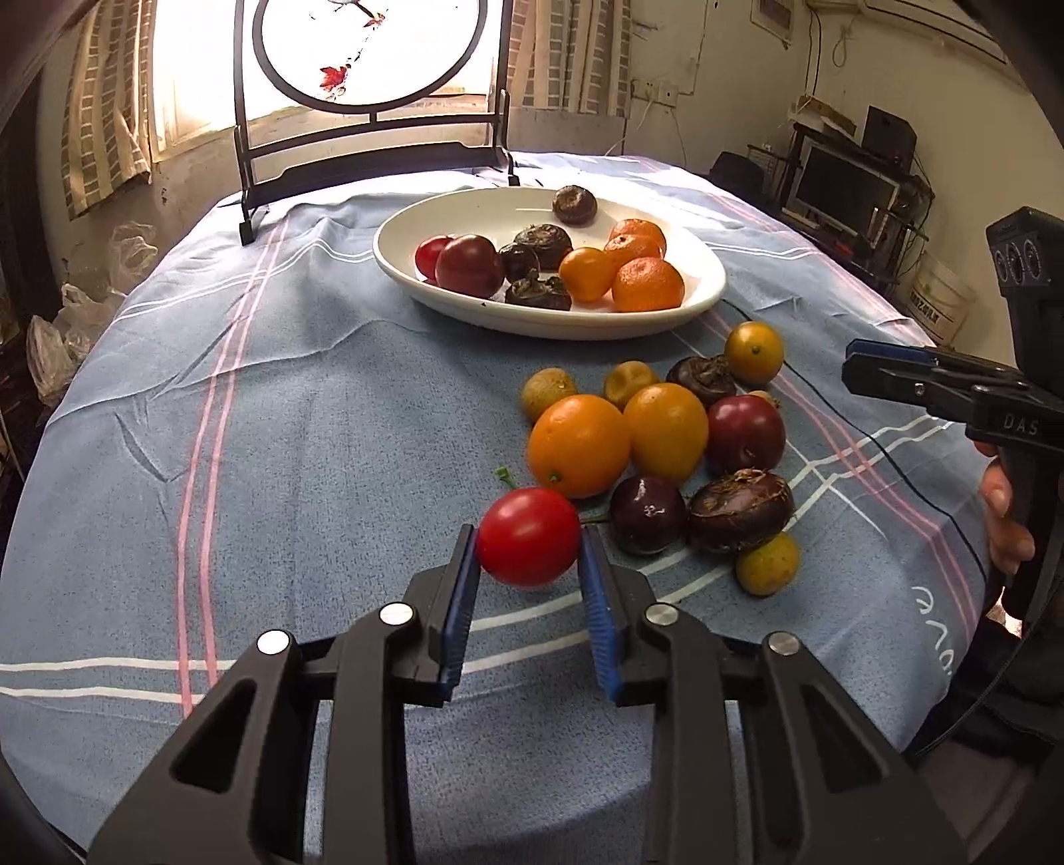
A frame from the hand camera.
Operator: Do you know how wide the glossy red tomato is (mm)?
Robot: 28 millimeters.
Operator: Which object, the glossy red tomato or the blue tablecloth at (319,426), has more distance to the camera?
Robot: The blue tablecloth.
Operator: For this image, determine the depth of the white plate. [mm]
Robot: 193 millimeters.
